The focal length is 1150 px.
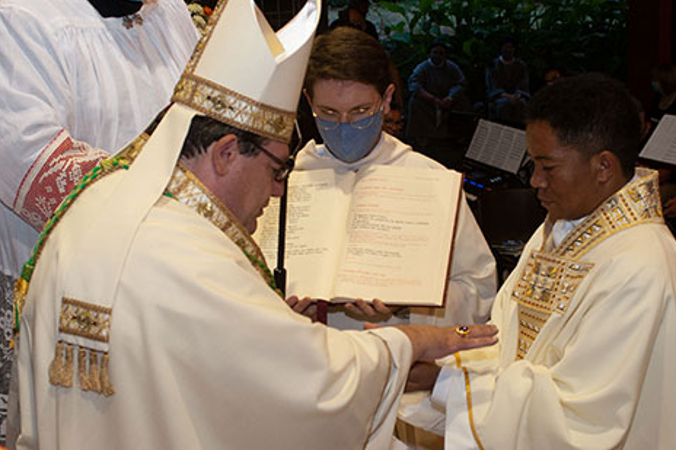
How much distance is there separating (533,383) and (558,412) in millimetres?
90

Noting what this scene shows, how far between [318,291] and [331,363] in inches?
28.5

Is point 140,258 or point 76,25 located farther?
point 76,25

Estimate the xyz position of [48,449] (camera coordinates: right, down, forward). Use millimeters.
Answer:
(-524, 408, 2102)

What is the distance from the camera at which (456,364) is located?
8.24ft

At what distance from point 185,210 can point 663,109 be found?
7.54 meters

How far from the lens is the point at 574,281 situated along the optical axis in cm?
260

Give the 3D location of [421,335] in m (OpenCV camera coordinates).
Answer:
(0.17, 0.23, 2.36)

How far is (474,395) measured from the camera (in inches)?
97.5

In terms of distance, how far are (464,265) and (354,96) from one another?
56cm

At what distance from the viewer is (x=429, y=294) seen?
8.89 ft

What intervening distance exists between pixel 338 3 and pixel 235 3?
57.5 feet

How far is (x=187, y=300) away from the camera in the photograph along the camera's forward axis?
6.51 feet

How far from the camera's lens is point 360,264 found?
282cm

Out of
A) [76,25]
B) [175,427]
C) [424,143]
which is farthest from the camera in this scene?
[424,143]

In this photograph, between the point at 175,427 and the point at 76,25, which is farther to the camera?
the point at 76,25

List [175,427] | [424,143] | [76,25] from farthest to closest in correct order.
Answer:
[424,143]
[76,25]
[175,427]

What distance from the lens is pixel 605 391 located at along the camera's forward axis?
7.67ft

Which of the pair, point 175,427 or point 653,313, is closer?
point 175,427

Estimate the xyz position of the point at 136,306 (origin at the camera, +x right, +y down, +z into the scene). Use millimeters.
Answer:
(-347, 141, 1996)

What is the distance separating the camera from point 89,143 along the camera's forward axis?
3002 millimetres

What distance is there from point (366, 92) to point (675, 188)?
18.9ft

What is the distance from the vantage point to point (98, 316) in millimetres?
2010
